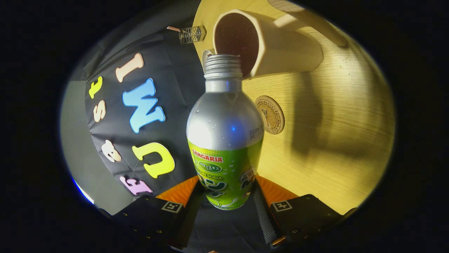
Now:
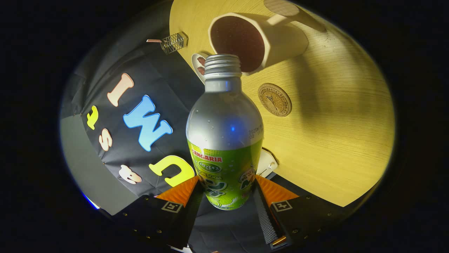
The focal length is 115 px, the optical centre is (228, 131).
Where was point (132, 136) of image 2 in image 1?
[125, 114]
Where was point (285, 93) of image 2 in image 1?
[280, 110]
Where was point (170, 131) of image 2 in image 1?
[162, 119]
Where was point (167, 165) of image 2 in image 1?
[149, 151]
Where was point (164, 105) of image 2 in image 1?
[164, 92]
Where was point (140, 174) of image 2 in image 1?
[122, 153]
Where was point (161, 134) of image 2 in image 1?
[153, 119]
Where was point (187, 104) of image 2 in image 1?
[187, 98]
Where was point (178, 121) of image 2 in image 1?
[172, 110]
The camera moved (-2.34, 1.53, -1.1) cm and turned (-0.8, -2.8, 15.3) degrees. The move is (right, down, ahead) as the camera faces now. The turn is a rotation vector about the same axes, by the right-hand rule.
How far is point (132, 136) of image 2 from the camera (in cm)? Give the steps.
Same point in image 1: (125, 114)
Lens distortion: too large to triangulate
Estimated depth ≈ 59.1 cm
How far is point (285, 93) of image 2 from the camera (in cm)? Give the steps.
Same point in image 1: (280, 110)
Lens distortion: too large to triangulate
Estimated depth ≈ 19.9 cm
